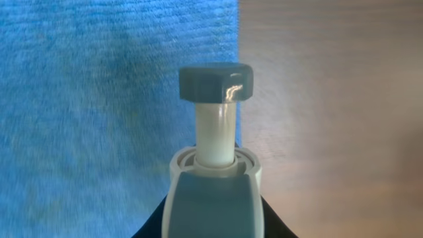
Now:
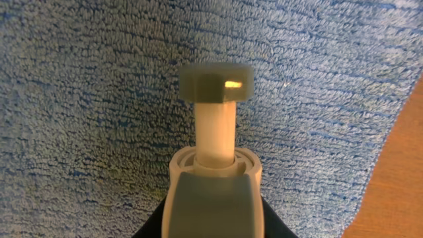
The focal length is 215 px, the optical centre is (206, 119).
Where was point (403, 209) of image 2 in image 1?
[265, 91]
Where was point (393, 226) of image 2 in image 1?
[265, 102]
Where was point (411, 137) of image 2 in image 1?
[248, 50]
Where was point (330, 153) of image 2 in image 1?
hidden
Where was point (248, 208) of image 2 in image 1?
on the gripper
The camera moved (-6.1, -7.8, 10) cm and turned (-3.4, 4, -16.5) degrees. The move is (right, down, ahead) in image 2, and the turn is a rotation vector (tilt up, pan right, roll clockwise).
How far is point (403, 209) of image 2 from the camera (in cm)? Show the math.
Same point in image 1: (265, 91)
Lens distortion: small
Corrected for the turn = (265, 91) rotated by (3.4, -4, 16.5) degrees = (257, 94)
Disparity in x = 257 − 403 = -146 px
Pixels from centre = 257 − 206 = 51 px
Depth = (focal length × move right − pixels from centre × move ahead) ÷ disparity = (215 × (-6.1) − 51 × 10) ÷ (-146) = (-1311.5 − 510) ÷ (-146) = -1821.5 ÷ (-146) = 12.5 cm
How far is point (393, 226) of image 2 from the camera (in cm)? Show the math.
Same point in image 1: (265, 102)
Lens distortion: small
Corrected for the turn = (265, 102) rotated by (3.4, -4, 16.5) degrees = (254, 105)
Disparity in x = 254 − 393 = -139 px
Pixels from centre = 254 − 206 = 48 px
Depth = (focal length × move right − pixels from centre × move ahead) ÷ disparity = (215 × (-6.1) − 48 × 10) ÷ (-139) = (-1311.5 − 480) ÷ (-139) = -1791.5 ÷ (-139) = 12.9 cm
